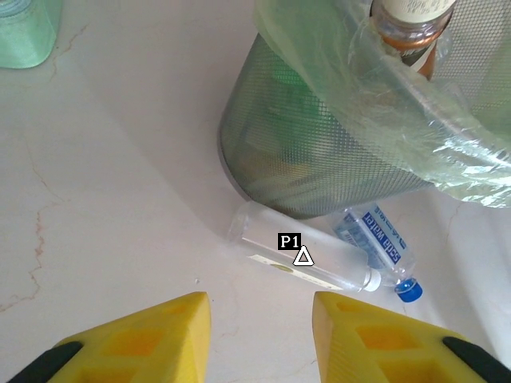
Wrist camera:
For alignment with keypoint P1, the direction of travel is right.
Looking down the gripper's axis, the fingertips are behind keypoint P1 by 24.0 centimetres.
